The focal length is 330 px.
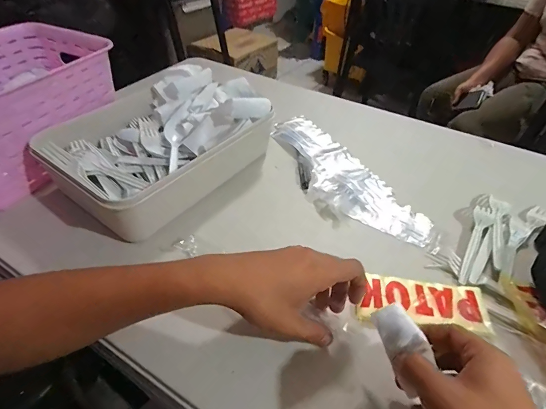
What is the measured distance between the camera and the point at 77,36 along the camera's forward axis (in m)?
0.507

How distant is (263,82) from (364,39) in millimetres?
1341

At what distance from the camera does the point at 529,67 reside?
1066 mm

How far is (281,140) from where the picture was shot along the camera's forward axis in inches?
21.67

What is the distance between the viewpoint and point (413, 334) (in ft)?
0.845

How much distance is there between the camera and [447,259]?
0.393 m

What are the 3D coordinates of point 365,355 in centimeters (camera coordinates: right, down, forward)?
(8.6, 14.2, 30.7)

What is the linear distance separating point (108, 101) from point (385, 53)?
63.17 inches

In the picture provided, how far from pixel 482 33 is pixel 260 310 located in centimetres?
189.0

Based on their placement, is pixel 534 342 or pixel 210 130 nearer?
pixel 534 342

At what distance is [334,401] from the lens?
28.1cm

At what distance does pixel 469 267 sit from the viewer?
0.379 m

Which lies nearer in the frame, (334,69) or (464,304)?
(464,304)

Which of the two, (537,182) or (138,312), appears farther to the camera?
(537,182)

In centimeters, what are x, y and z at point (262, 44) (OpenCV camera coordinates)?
(-5.7, -88.3, 181.2)

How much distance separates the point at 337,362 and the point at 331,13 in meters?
2.257

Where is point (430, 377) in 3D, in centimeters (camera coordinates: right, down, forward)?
(10.2, 11.3, 21.4)

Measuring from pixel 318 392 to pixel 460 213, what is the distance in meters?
0.313

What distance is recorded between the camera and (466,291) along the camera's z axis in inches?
13.84

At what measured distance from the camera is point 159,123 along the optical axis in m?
0.493

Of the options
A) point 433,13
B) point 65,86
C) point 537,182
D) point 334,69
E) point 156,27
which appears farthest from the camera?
point 334,69

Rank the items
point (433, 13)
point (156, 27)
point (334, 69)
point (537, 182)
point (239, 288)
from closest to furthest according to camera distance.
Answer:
point (239, 288)
point (537, 182)
point (156, 27)
point (433, 13)
point (334, 69)

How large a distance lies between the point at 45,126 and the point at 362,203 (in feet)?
1.392
